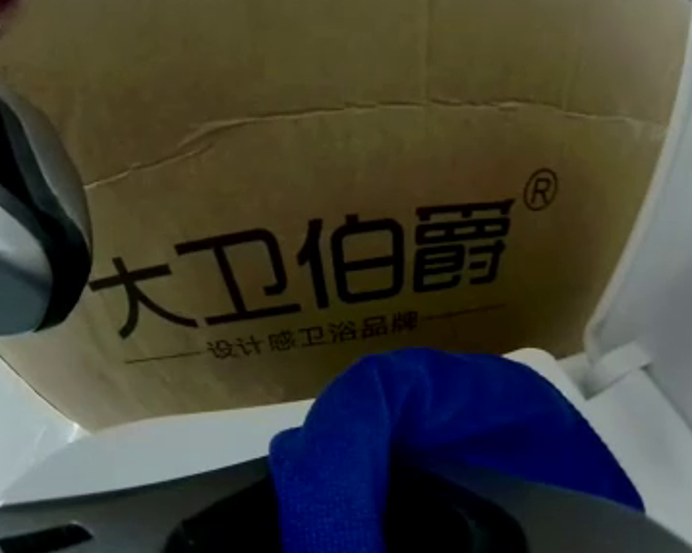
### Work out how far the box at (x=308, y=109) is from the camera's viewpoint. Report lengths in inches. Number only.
6.3

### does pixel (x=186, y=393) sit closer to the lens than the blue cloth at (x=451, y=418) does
no

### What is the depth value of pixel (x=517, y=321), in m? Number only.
0.286

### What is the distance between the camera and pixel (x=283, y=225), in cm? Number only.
19.9

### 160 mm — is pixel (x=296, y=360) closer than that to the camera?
no

